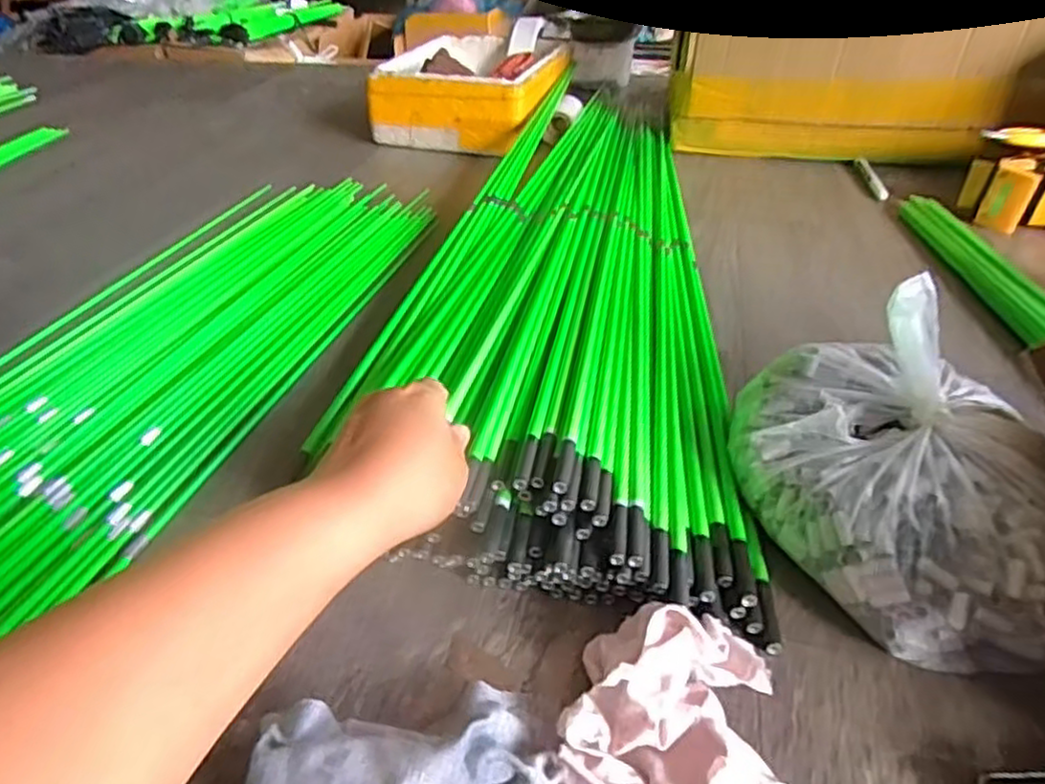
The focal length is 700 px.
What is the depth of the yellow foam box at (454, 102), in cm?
107.1
